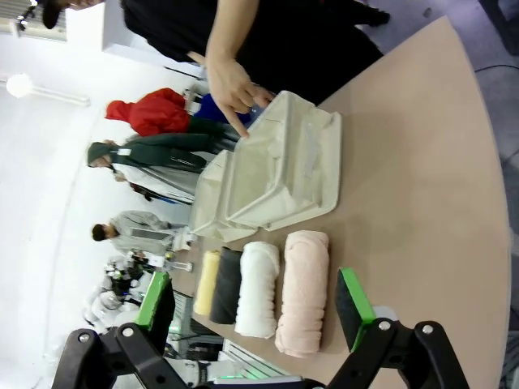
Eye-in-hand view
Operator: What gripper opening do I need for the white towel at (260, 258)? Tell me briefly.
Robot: The white towel at (260, 258) is approximately 7.4 centimetres in width.
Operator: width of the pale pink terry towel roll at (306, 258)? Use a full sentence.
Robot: Edge to edge, the pale pink terry towel roll at (306, 258) spans 7.6 centimetres.
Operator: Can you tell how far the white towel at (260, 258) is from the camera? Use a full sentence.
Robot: The camera sees the white towel at (260, 258) at a depth of 62.7 centimetres.
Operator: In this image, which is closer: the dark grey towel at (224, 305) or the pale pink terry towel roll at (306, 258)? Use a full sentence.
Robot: Weighing the dark grey towel at (224, 305) against the pale pink terry towel roll at (306, 258) for camera distance, the nearer is the pale pink terry towel roll.
